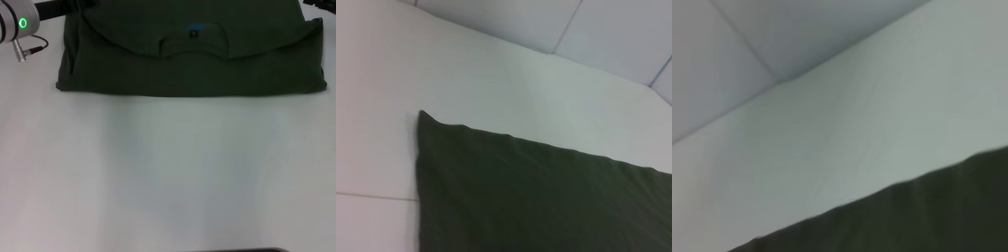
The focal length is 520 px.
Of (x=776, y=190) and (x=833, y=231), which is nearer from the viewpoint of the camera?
(x=833, y=231)

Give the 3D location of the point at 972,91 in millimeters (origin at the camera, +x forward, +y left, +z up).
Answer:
(562, -144, 38)

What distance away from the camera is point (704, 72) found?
1.034m

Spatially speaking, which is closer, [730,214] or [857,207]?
[857,207]

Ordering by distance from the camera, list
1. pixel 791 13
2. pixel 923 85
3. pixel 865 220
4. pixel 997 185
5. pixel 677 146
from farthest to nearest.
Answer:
pixel 677 146 → pixel 791 13 → pixel 923 85 → pixel 865 220 → pixel 997 185

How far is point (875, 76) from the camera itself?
77.0cm

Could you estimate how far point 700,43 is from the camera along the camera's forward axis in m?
0.992

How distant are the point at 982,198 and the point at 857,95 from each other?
0.363 meters

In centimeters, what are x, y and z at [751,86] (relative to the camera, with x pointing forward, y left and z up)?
(103.9, 17.6, 7.7)

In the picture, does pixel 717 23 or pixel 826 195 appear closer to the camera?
pixel 826 195

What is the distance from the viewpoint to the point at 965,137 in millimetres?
502

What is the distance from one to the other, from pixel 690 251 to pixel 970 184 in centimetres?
42.7

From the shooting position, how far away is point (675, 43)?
3.283 ft

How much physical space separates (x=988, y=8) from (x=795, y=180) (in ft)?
1.139

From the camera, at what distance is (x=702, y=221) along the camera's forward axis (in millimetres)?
760

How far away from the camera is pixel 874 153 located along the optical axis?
0.592 metres

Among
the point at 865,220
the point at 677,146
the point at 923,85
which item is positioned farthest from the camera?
the point at 677,146

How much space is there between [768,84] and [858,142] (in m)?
0.435

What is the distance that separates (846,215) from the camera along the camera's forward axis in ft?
1.725

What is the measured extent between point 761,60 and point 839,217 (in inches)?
20.98

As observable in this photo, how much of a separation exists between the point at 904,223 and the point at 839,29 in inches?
21.15

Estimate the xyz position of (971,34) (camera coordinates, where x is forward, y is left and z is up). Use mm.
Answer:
(672, -171, 118)

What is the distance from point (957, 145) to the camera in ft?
1.641
